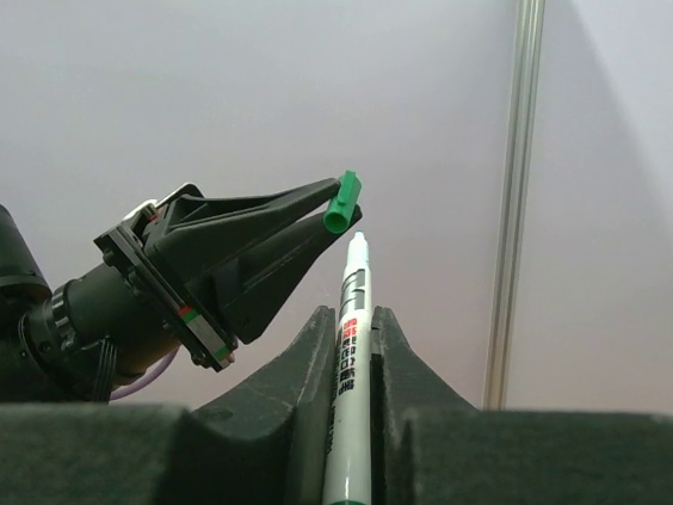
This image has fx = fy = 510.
what depth is the cap at (x=341, y=203) at
Report lengths in cm. 21.9
From the camera, how far is the spot at pixel (x=198, y=110) (cm)? 68.9
How far away from the viewer does the spot at pixel (x=78, y=207) sit (cm)? 69.3
What depth does the camera see the marker at (x=351, y=377) at (cm)? 11.2
Say the depth of the spot at pixel (x=328, y=7). Report lengths in cm. 71.7
The marker at (x=351, y=377) to the cap at (x=341, y=203), how far (cm)? 11.7
Which one is deeper in the image, the spot at pixel (x=362, y=448) or the spot at pixel (x=273, y=348)? spot at pixel (x=273, y=348)
